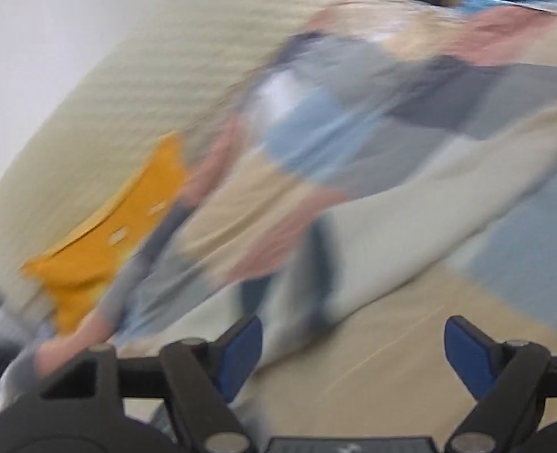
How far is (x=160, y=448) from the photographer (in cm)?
5.6

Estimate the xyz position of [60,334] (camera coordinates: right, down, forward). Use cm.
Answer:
(-69.2, 32.7, 116.6)

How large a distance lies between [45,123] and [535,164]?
4.497 feet

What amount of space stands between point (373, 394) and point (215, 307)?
1.051ft

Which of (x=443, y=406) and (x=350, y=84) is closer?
(x=443, y=406)

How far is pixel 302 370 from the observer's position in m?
0.410

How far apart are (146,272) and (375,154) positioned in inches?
21.66

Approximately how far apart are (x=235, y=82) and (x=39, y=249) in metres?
0.882

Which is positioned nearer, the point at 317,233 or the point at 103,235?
the point at 317,233

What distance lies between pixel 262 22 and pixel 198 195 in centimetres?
66.5

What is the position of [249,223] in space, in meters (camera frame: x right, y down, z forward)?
(-0.054, -0.005, 0.771)

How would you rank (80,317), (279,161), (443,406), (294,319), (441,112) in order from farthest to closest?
1. (80,317)
2. (279,161)
3. (441,112)
4. (294,319)
5. (443,406)

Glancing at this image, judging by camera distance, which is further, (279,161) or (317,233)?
(279,161)

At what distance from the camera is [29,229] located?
4.245ft

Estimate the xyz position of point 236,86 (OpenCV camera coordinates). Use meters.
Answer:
(-0.143, -0.441, 1.289)

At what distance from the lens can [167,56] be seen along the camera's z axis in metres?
1.225

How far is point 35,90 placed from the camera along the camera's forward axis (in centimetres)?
125.1

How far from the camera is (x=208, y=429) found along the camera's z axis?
63 millimetres

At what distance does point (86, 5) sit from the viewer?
3.925 feet

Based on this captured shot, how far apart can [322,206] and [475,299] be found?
0.337 m

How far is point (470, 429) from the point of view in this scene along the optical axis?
5.7 centimetres

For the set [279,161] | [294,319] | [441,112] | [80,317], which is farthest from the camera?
[80,317]

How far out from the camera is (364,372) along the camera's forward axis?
351 mm
